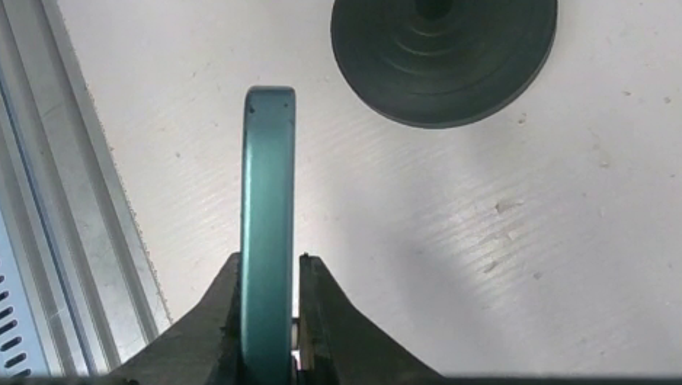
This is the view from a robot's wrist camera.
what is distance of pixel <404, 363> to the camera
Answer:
0.085 m
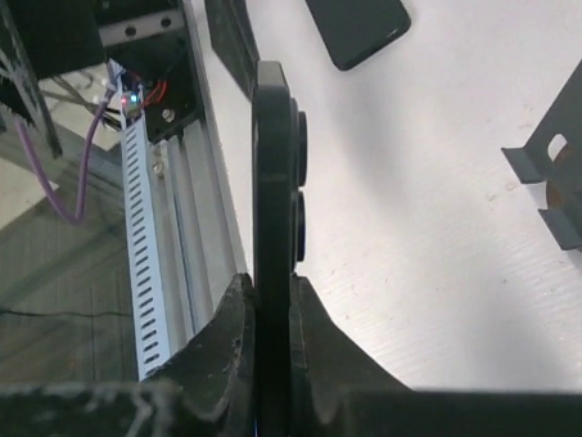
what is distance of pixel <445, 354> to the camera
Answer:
0.336 m
